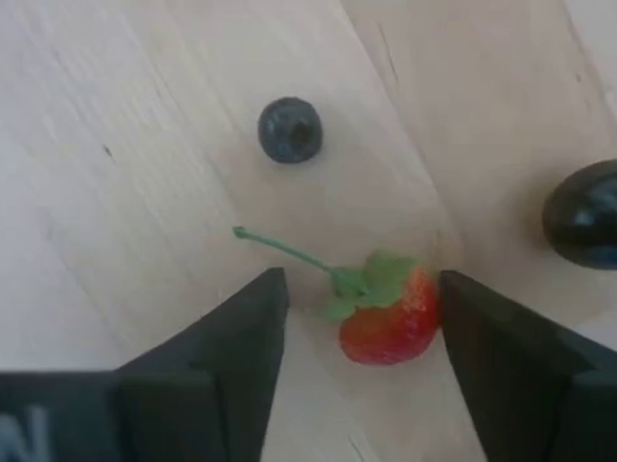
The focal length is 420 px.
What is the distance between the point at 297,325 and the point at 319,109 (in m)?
0.056

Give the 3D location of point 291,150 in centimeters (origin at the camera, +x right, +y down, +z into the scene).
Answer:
(-0.4, -1.9, 10.0)

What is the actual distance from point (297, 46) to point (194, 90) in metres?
0.029

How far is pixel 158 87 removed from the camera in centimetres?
10.9

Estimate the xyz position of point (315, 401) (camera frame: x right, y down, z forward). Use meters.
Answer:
(0.002, 0.046, 0.113)

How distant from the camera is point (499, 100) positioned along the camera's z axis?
105 mm

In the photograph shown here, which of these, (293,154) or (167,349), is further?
(293,154)

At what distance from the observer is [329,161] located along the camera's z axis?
108mm

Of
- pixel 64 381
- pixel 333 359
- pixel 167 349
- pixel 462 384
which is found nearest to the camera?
pixel 64 381

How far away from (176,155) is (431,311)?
2.95 inches

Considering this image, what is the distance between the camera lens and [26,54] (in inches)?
4.34

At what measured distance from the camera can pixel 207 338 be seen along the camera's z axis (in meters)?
0.071

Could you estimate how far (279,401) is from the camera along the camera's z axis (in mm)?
113

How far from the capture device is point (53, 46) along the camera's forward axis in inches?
4.32

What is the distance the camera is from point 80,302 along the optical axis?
4.48 inches

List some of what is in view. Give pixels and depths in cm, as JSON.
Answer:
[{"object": "small strawberry", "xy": [388, 318], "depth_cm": 9.5}, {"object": "small blueberry", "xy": [288, 131], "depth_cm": 9.8}, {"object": "glossy dark berry", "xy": [609, 211], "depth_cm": 8.4}]

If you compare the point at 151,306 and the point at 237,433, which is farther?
the point at 151,306

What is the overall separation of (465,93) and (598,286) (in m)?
0.062
